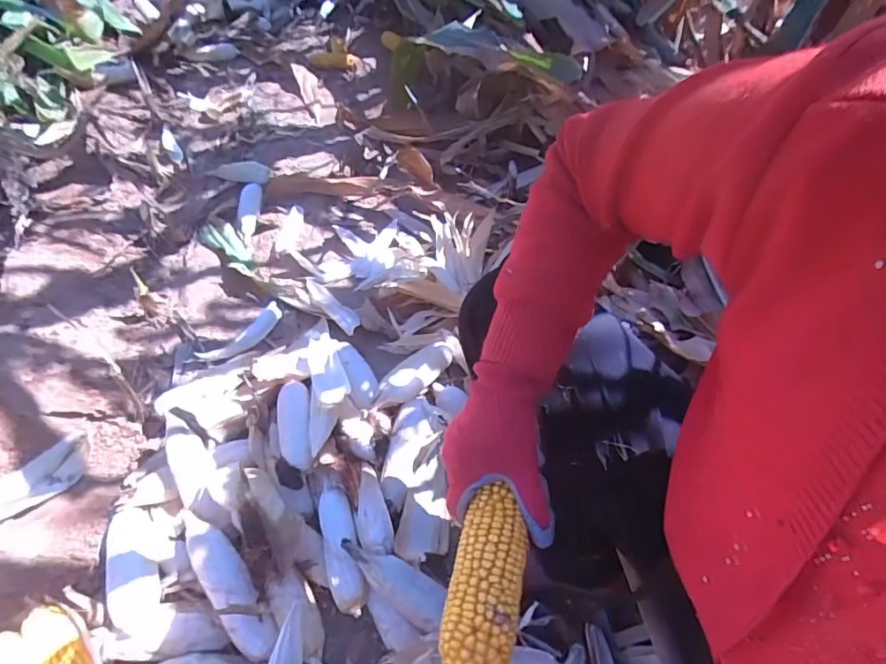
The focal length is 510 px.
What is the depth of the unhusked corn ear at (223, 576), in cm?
66.3
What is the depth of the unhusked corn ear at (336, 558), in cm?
67.7
